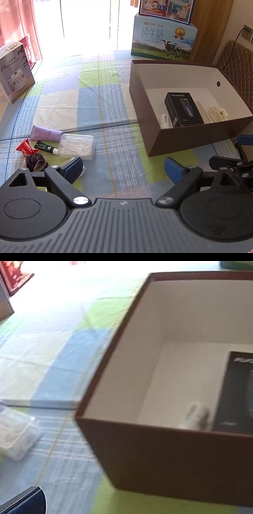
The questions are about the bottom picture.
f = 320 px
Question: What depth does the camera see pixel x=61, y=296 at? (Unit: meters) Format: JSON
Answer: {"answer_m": 0.688}

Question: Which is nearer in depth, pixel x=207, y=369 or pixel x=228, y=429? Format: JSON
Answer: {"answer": "pixel x=228, y=429"}

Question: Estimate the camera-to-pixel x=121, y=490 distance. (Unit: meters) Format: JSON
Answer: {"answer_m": 0.333}

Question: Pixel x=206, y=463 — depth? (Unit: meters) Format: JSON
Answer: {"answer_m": 0.244}

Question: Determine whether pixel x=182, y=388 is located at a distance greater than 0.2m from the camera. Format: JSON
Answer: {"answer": true}

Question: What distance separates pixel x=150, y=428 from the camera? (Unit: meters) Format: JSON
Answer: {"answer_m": 0.231}

